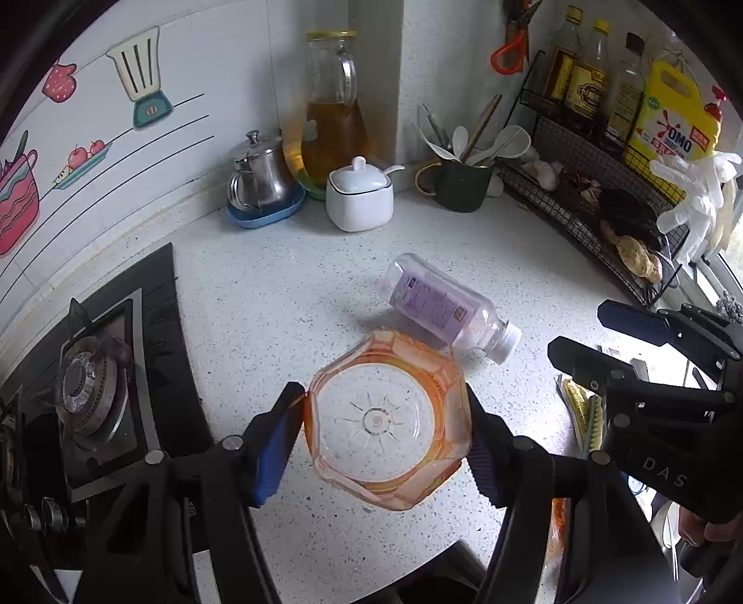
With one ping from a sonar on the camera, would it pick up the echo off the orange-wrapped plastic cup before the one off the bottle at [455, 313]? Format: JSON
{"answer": "yes"}
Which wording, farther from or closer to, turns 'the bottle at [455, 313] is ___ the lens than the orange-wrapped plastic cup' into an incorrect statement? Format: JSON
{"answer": "closer to"}
